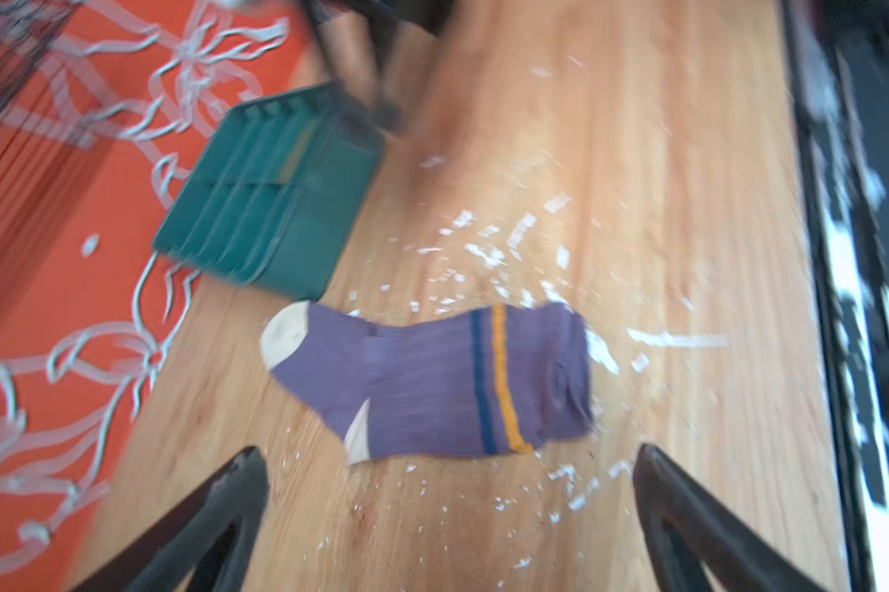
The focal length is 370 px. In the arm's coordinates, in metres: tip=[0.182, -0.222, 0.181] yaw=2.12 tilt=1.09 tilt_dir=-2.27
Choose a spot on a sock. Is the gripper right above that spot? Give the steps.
Sock: at (472, 385)
Spot straight below the gripper: (590, 475)
Gap right in the picture ≈ -0.069 m
Gap up in the picture ≈ 0.055 m
Picture right, in the arm's axes = (cos(yaw), sin(yaw)) = (cos(2.12), sin(2.12)) = (-0.522, 0.853)
Picture up, in the arm's axes = (-sin(yaw), cos(yaw)) = (-0.853, -0.522)
Move = gap right * picture right + gap up * picture up = -0.069 * (-0.522, 0.853) + 0.055 * (-0.853, -0.522) = (-0.011, -0.088) m
Goal = tip + move = (0.182, -0.222) + (-0.011, -0.088) = (0.171, -0.310) m
Distance to move = sqrt((-0.011)^2 + (-0.088)^2) = 0.089 m
Lined up (within 0.02 m)? 0.089 >= 0.02, so no
